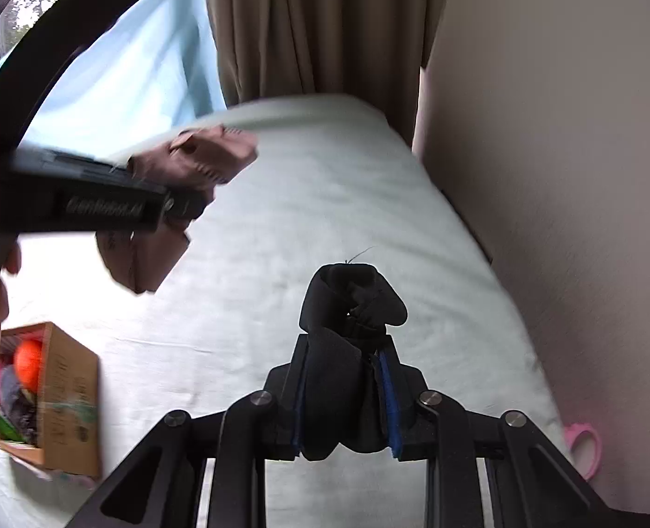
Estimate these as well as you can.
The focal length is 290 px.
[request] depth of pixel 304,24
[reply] around 20.4 in
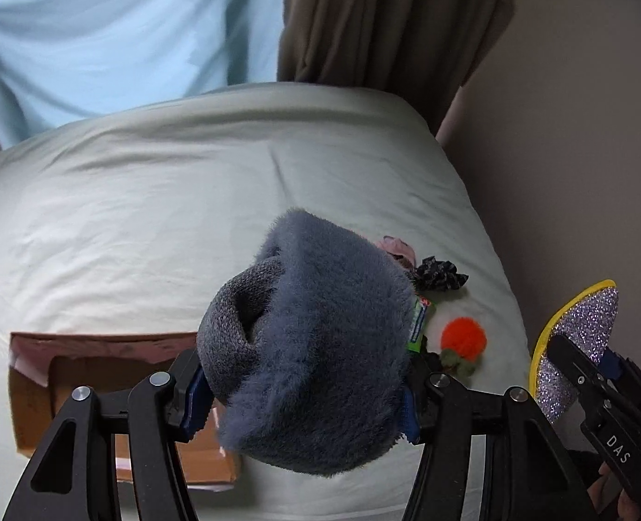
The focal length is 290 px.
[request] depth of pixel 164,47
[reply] around 20.7 in
